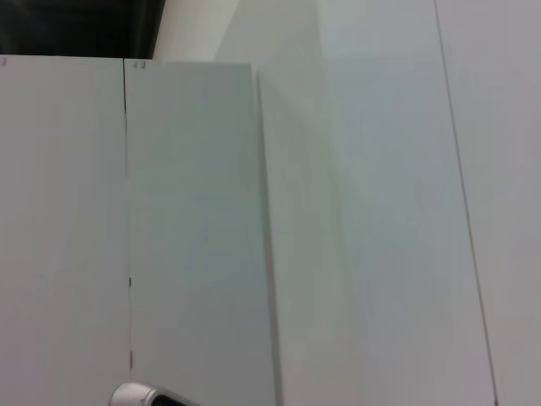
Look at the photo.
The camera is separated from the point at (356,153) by 3 ft.
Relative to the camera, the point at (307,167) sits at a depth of 4 ft.
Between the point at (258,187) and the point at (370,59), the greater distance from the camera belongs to the point at (258,187).
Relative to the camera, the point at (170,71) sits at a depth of 5 ft.
